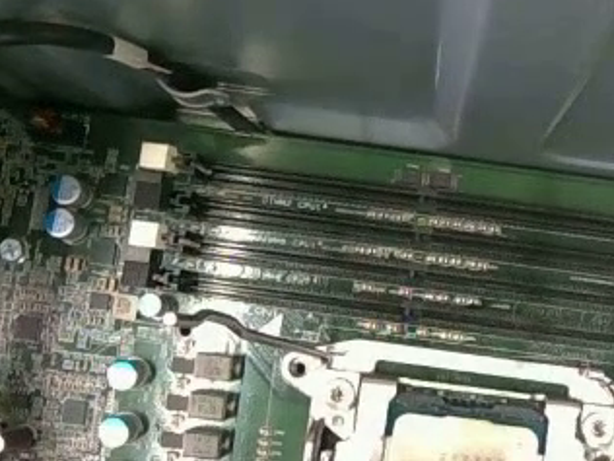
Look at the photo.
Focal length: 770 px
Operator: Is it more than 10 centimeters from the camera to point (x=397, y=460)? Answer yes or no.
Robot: Yes.
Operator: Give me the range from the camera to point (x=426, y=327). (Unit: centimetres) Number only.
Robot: 20.6
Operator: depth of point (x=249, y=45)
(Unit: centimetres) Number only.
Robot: 16.7
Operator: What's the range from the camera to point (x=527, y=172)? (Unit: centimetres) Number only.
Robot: 20.7
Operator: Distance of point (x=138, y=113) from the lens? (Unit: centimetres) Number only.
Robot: 22.3
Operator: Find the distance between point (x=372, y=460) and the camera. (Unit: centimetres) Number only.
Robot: 19.7
